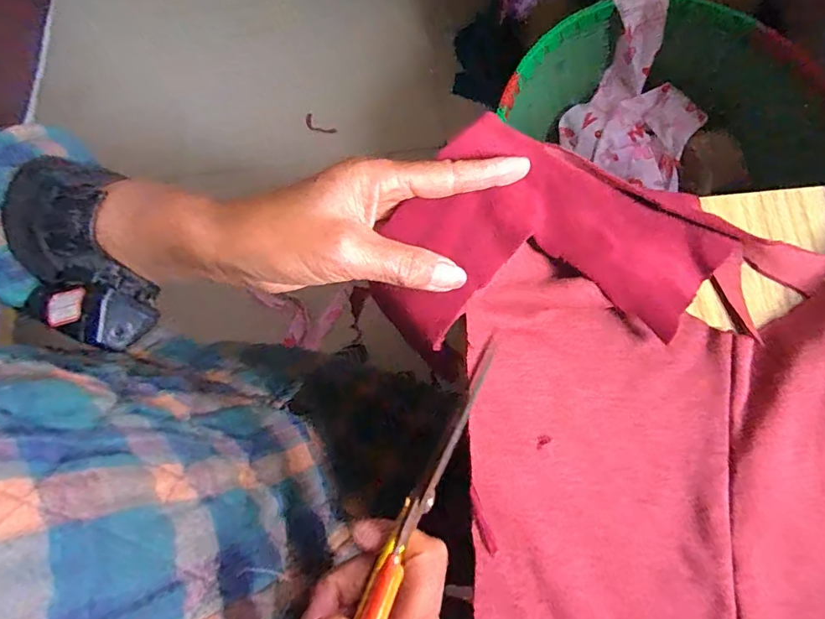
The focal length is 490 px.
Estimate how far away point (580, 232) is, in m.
0.267
